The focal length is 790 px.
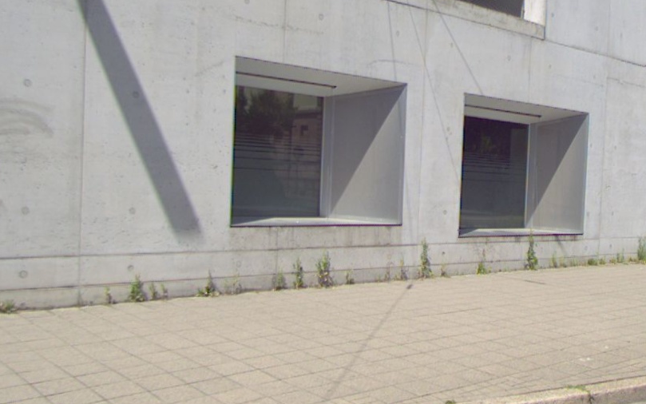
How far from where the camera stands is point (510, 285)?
10.8 metres

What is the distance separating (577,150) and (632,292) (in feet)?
12.9

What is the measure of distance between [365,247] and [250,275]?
1819mm

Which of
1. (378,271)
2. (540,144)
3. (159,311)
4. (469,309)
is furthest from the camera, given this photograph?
(540,144)

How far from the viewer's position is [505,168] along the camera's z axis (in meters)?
13.2

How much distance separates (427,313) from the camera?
8.58 m

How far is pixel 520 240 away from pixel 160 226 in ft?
20.5

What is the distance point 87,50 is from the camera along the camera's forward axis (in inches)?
332

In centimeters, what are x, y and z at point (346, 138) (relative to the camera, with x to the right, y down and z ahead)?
(35, -84, 1098)

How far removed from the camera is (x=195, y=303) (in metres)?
8.71

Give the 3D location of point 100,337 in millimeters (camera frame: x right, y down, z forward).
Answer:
(-1886, 1122, 7106)

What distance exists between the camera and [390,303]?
29.8 feet

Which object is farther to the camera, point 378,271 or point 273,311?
point 378,271

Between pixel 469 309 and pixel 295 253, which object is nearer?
pixel 469 309

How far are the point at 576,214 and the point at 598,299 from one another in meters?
4.23

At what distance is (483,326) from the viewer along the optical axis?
7897 mm

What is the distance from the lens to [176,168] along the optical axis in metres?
9.07

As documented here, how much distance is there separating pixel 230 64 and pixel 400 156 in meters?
2.91

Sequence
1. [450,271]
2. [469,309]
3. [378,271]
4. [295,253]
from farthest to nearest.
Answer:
[450,271], [378,271], [295,253], [469,309]

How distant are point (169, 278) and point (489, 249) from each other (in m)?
5.38

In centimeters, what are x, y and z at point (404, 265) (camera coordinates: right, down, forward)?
(117, 86, 1116)

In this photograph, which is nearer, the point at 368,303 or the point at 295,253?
the point at 368,303

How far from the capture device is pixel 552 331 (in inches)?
304
